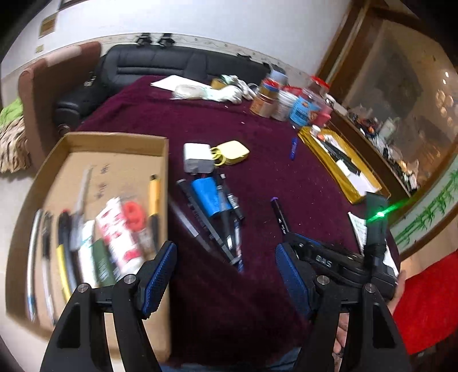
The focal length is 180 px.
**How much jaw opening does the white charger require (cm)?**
A gripper closing on the white charger needs an opening of about 4.8 centimeters.

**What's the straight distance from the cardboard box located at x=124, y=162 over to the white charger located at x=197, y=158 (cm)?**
distance from the cardboard box located at x=124, y=162 to the white charger located at x=197, y=158 is roughly 12.5 centimeters

